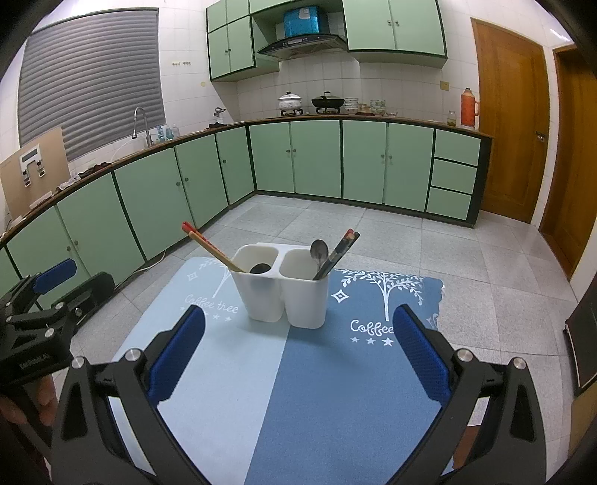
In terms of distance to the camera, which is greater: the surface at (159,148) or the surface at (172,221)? the surface at (172,221)
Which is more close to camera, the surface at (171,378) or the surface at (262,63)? the surface at (171,378)
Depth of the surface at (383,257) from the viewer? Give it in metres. 1.34 meters
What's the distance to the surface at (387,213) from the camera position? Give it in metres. 1.80 meters
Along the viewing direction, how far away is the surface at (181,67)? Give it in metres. 1.56 meters
